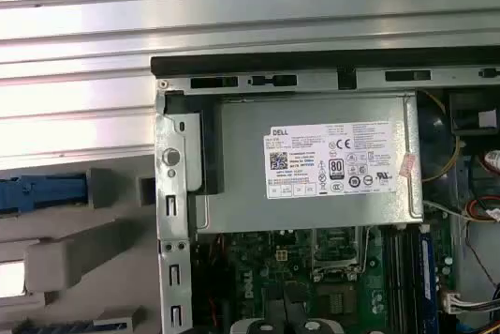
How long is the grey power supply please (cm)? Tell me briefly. End to end, the grey power supply spans about 11.7 centimeters.
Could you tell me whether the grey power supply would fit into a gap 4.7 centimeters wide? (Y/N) N
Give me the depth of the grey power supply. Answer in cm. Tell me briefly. From the lens, the grey power supply is about 22.1 centimeters away.
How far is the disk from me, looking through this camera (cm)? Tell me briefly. The disk appears at a camera distance of 25.0 centimeters.
